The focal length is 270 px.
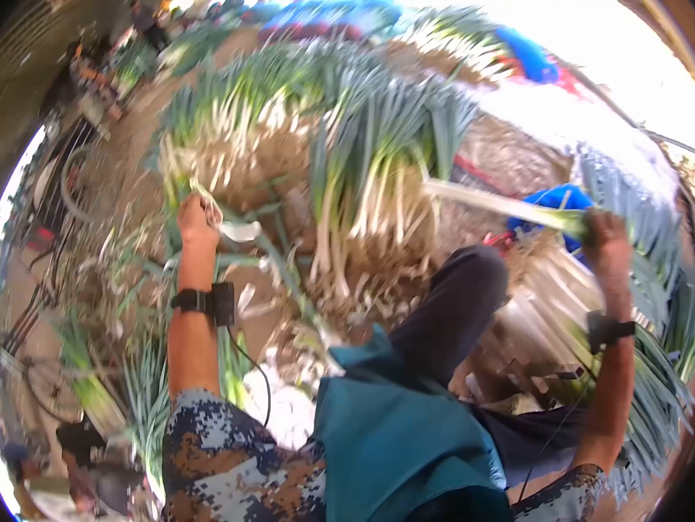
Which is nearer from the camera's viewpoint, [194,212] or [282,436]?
[194,212]

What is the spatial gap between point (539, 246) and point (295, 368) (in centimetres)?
83.3

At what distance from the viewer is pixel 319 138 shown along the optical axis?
102.9cm

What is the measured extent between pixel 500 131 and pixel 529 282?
936mm

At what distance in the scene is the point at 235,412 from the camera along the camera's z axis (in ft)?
0.882

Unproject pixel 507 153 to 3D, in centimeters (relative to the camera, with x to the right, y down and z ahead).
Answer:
(77.4, -51.5, 104.0)

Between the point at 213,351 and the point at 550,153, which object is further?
the point at 550,153

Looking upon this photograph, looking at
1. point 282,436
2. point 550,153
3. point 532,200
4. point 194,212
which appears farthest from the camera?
point 550,153

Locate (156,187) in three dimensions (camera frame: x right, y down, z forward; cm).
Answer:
(-115.3, -45.5, 127.8)

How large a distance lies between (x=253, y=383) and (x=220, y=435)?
0.700m

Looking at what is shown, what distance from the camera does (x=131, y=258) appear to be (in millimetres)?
1146

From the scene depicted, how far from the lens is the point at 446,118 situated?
977mm

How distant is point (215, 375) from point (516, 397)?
0.847 metres

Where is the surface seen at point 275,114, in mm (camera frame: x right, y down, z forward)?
(-315, -660, 1042)

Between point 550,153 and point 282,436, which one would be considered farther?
point 550,153

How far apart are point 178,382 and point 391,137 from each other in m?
1.021

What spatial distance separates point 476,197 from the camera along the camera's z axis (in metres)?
0.403

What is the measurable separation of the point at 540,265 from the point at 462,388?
0.477 m

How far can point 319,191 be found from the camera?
98.2 centimetres

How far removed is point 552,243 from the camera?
1.786 ft

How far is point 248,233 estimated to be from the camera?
51.6 cm

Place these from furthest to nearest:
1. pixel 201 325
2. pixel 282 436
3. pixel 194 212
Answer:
pixel 282 436, pixel 194 212, pixel 201 325

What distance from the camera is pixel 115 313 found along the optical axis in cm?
106.7
